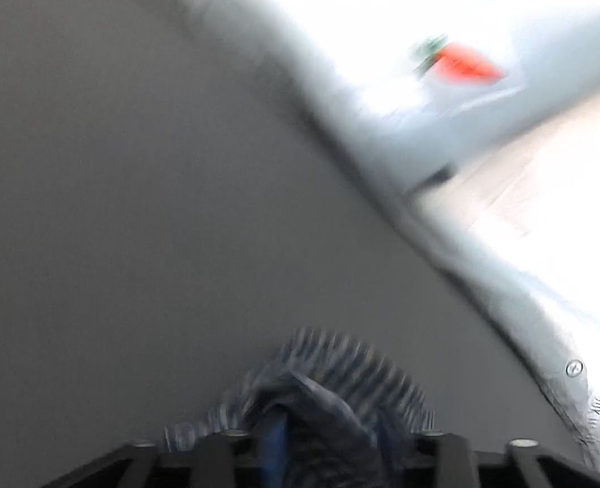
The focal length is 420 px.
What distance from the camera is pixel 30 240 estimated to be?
24.3 centimetres

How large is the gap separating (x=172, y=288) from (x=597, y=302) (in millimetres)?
439

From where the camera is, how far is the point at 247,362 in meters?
0.30

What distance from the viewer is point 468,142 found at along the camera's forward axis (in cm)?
36.0

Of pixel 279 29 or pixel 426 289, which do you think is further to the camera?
pixel 426 289

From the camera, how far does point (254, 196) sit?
37.7cm

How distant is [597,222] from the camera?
0.34m

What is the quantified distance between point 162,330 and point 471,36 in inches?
12.89

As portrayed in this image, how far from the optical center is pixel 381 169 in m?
0.43

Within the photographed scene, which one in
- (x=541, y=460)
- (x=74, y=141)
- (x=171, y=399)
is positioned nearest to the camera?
(x=541, y=460)

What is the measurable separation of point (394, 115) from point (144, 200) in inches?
9.24

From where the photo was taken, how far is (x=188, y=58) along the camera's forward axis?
0.41 meters

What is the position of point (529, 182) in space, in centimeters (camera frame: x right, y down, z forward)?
(21.3, -6.5, 35.2)

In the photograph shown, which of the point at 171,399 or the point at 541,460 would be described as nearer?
the point at 541,460

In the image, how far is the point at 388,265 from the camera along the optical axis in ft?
1.44

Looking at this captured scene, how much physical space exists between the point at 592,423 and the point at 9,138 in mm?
820

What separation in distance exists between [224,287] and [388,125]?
216mm

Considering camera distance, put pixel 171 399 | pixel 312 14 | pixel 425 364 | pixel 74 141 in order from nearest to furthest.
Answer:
pixel 171 399 → pixel 74 141 → pixel 312 14 → pixel 425 364

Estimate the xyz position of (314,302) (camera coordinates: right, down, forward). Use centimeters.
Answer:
(1.2, 5.0, 35.9)

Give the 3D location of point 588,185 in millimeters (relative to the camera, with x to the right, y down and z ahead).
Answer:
(262, -65, 321)

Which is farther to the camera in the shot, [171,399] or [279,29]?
[279,29]

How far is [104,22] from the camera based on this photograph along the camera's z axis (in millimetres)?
370

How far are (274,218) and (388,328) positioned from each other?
0.495ft
